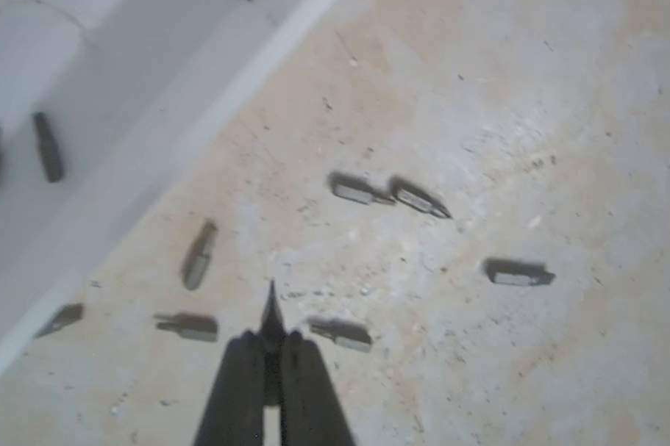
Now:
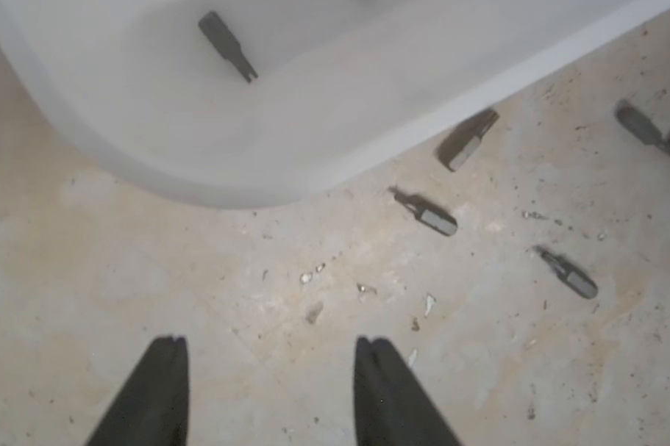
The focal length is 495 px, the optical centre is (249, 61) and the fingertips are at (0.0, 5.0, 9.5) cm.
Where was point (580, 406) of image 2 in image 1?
[409, 440]
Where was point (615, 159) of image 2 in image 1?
[347, 223]
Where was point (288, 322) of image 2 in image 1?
out of view
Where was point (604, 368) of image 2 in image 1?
[418, 401]
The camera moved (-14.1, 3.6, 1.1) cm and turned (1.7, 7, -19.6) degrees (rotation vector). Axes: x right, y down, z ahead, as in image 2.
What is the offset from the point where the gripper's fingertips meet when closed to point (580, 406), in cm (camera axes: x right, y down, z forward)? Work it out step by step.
Match in image 1: (409, 440)
Lens distortion: small
Without the rotation = (409, 440) rotated by (-1.7, -7, 19.6) degrees = (210, 480)
Parallax in x = 210 - 580 = -370 px
Pixels from centre = 210 - 249 = -39 px
Depth = (focal length * move right - pixels from centre * move ahead) / parallax = (495 * (-14.1) - (-39) * 1.1) / (-370) = (-6979.5 - (-42.9)) / (-370) = -6936.6 / (-370) = 18.7 cm
Right of the camera: about 12.5 cm
Down from the camera: about 12.2 cm
Offset = (right, down, depth) - fingertips = (12.5, 12.2, 18.7) - (0.0, 5.0, 9.5) = (12.5, 7.2, 9.2) cm
Between the fingers? no
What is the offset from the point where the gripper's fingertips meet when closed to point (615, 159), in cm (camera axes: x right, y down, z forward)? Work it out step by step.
Match in image 1: (347, 223)
Lens distortion: small
Without the rotation = (347, 223) rotated by (-1.7, -7, 19.6) degrees = (225, 251)
Parallax in x = 225 - 615 = -390 px
Pixels from centre = 225 - 249 = -24 px
Depth = (focal length * move right - pixels from centre * move ahead) / parallax = (495 * (-14.1) - (-24) * 1.1) / (-390) = (-6979.5 - (-26.4)) / (-390) = -6953.1 / (-390) = 17.8 cm
Right of the camera: about 13.1 cm
Down from the camera: about 3.3 cm
Offset = (right, down, depth) - fingertips = (13.1, 3.3, 17.8) - (0.0, 5.0, 9.5) = (13.1, -1.7, 8.3) cm
Between the fingers? no
